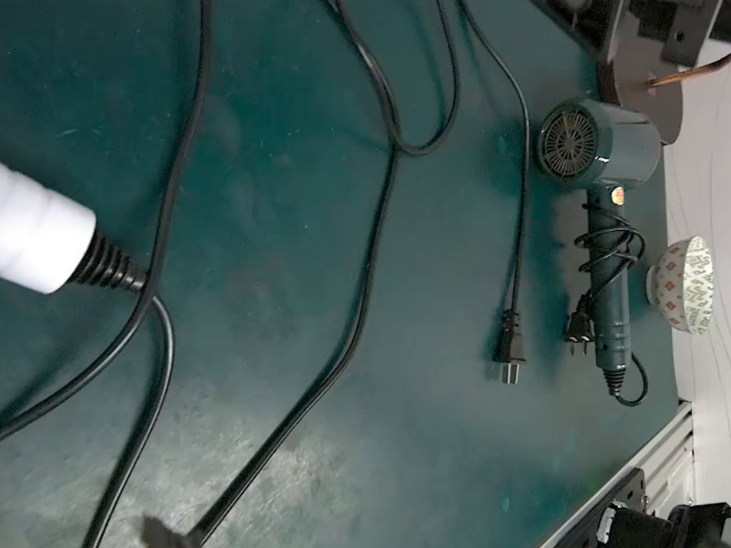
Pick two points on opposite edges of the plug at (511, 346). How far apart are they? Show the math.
Actual size ≈ 5.4 cm
Edges: (504, 382), (518, 314)
Size in pixels = √((518 − 504)² + (382 − 314)²) = 69 px
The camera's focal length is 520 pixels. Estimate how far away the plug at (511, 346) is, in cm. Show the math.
Distance = focal length × actual size ÷ size in pixels = 520 × 5.4 ÷ 69 = 40.7 cm
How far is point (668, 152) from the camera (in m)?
0.767
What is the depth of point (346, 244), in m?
0.313
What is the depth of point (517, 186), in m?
0.446
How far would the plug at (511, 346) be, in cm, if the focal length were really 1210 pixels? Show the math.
Distance = focal length × actual size ÷ size in pixels = 1210 × 5.4 ÷ 69 = 94.7 cm
